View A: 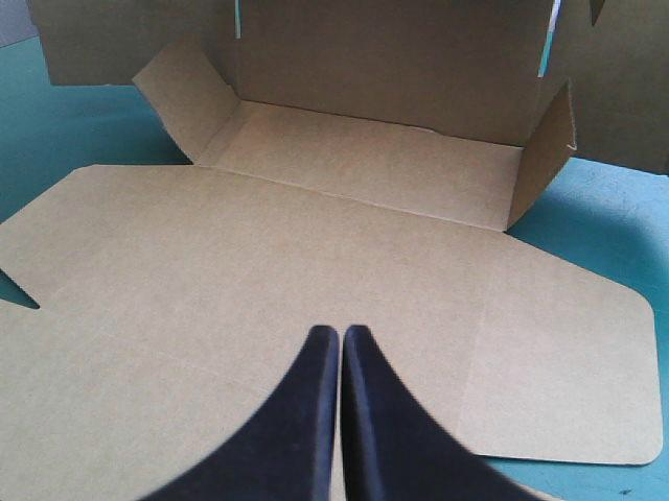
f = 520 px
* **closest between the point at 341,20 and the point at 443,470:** point at 443,470
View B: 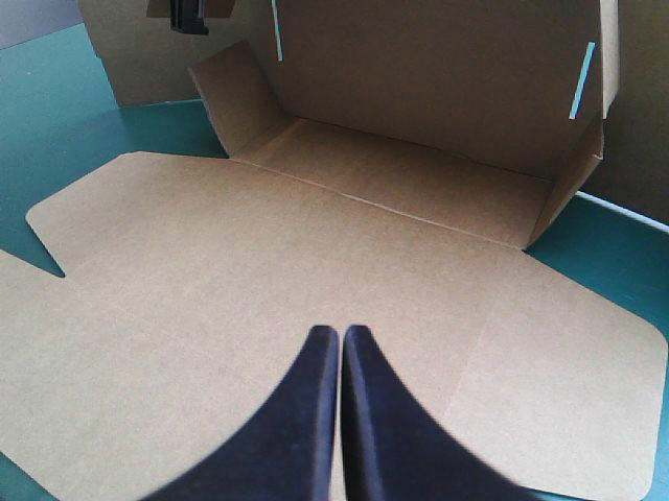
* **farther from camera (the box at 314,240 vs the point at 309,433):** box at 314,240
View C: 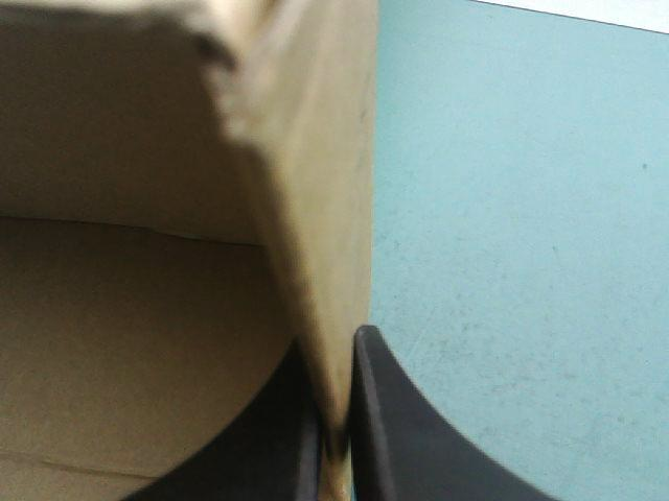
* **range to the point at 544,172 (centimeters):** 31.8
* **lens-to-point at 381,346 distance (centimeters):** 10.7
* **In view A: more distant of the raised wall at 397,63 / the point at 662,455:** raised wall at 397,63
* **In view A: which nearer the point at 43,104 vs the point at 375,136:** point at 375,136
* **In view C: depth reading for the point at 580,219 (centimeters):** 29.8
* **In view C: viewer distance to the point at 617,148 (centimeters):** 32.8
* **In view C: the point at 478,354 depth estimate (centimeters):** 25.4
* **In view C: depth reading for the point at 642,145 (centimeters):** 32.8
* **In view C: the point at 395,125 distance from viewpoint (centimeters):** 34.3
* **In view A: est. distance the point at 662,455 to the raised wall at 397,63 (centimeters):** 32.7
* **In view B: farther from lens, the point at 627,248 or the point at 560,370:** point at 627,248
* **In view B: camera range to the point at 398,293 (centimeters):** 34.8
